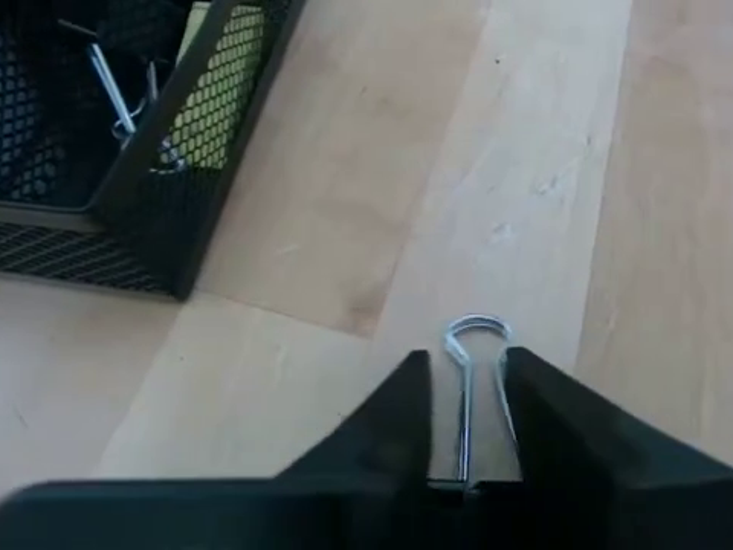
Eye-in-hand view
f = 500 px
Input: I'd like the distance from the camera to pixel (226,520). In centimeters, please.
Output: 3.6
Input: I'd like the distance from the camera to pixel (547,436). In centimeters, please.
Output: 7.5
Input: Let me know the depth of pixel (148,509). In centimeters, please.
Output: 3.6
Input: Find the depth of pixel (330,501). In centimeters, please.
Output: 3.5
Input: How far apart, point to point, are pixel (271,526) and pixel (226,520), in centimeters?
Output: 0.3
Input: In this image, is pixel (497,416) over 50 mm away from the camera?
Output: yep
